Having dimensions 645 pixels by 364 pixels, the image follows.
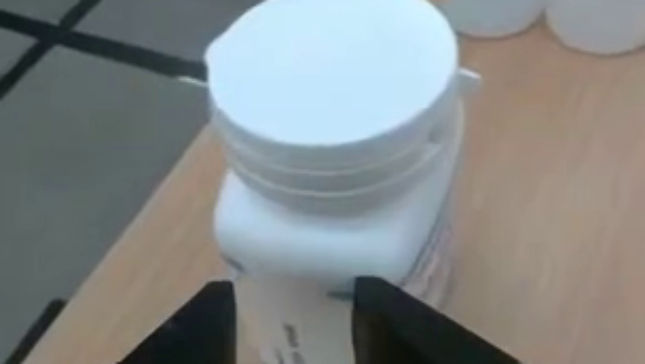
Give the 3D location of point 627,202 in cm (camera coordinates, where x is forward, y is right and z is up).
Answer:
(18.4, 7.6, -0.5)

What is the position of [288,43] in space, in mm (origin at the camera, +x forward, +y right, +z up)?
(111, -6, 22)

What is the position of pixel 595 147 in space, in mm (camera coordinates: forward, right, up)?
(196, 72, 9)

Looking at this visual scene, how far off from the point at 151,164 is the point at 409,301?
1418 millimetres

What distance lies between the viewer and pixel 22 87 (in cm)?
167.2

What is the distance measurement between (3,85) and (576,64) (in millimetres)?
1742

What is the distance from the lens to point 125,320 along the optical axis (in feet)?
0.573

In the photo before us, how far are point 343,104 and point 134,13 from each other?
184.2cm

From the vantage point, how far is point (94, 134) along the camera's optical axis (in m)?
1.535

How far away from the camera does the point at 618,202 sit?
0.184m

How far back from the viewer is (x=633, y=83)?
0.210 meters

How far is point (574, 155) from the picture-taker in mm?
195

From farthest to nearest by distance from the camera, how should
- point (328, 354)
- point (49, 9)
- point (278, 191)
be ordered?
point (49, 9) > point (328, 354) > point (278, 191)

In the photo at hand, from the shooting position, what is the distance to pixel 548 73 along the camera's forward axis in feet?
0.710

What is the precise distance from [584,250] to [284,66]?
0.103 meters

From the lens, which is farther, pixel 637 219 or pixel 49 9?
pixel 49 9

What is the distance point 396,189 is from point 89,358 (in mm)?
103

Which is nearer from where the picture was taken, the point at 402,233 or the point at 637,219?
the point at 402,233

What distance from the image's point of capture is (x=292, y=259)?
0.375 feet

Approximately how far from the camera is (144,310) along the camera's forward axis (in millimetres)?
177

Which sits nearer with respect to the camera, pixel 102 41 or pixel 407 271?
pixel 407 271

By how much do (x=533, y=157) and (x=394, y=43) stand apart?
100mm

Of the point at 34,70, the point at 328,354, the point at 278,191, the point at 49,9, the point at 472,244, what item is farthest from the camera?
the point at 49,9
